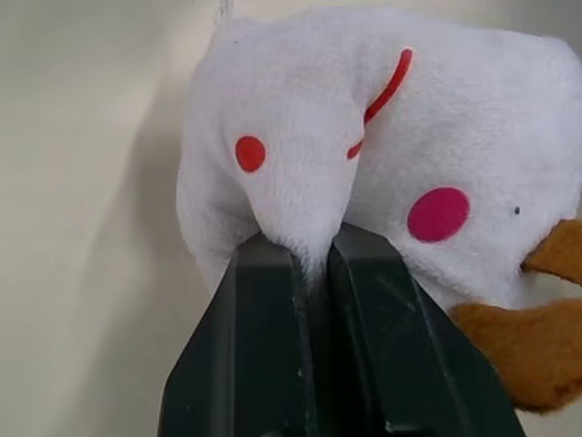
How far away from the viewer does the toy at <432, 120> sit in cm?
9.4

Which of the spot at <376, 208> and the spot at <41, 106> is the camera farther from?
spot at <41, 106>

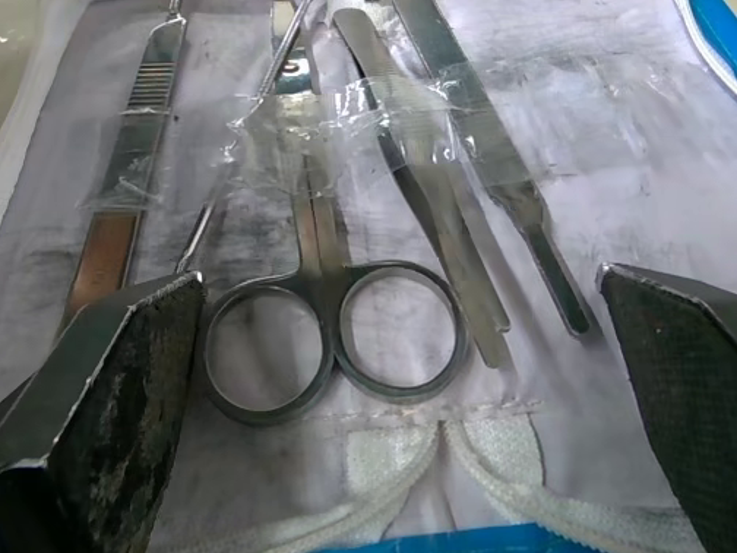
How far away from the viewer does the flat ribbed handle at <132, 155> sit in cm?
12.2

Which of the spot at <208, 239> and the spot at <177, 299> is the camera farther from?
spot at <208, 239>

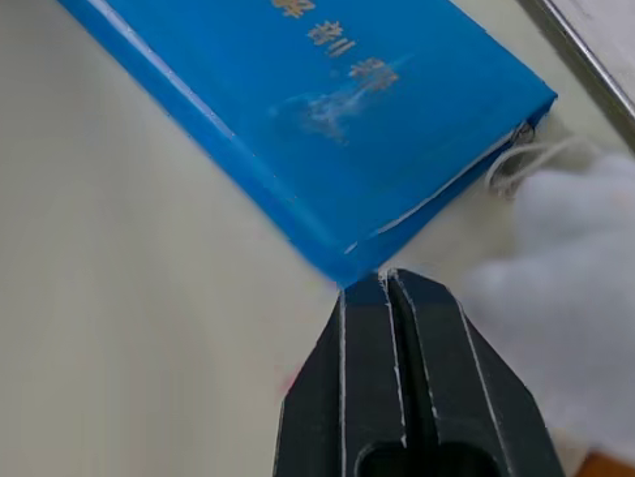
How far away from the viewer does the spot at <207, 394> sit in cm?
11.9

Which of the spot at <537, 127> and the spot at <149, 206> is the camera farther from?
spot at <537, 127>

